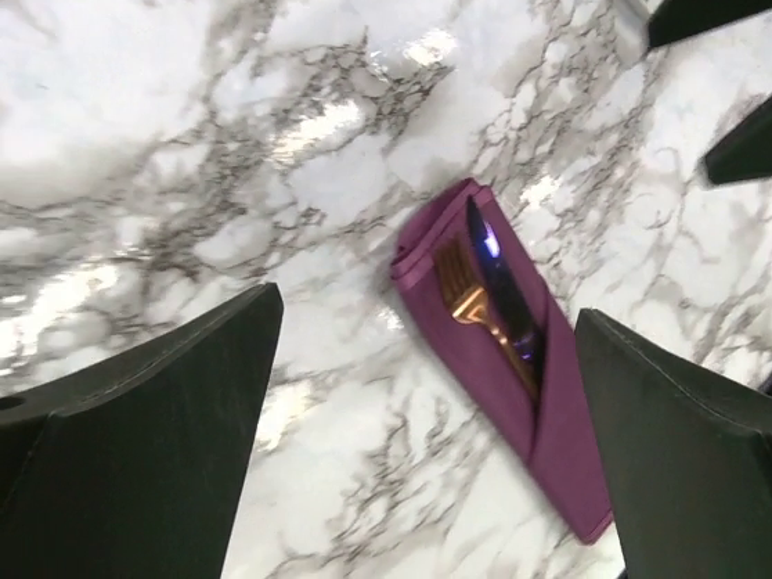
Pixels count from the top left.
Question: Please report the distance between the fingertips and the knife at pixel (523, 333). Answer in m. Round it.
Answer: roughly 0.20 m

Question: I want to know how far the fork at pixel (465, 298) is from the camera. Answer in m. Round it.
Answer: roughly 0.33 m

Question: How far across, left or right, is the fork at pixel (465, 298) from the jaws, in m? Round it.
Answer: 0.02 m to the right

